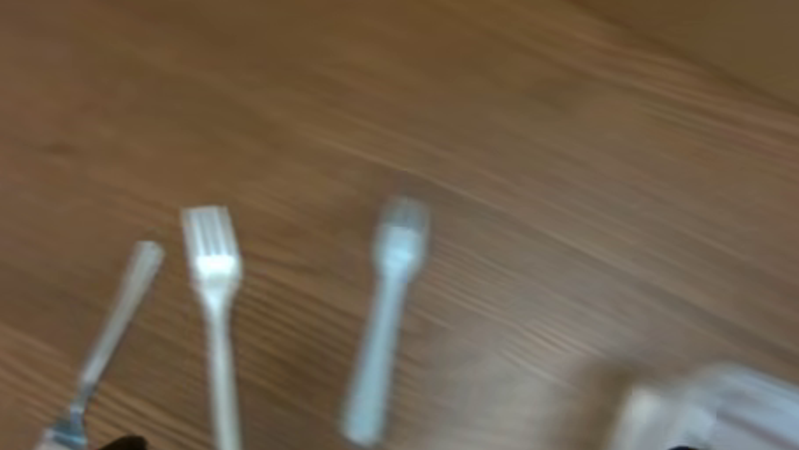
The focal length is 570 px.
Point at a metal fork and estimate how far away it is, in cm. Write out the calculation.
Position in the image: (401, 232)
Edge pixels: (356, 444), (410, 199)
Size in pixels = sqrt((410 - 356)**2 + (444 - 199)**2) = 251 px
Real size ~ 16.1 cm
Distance = focal length * real size / size in pixels = 570 * 16.1 / 251 = 36.6 cm
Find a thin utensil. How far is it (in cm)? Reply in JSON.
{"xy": [62, 447], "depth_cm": 34.8}
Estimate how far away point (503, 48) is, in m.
0.402
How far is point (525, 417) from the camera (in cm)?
36.2
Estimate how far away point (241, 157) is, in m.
0.382
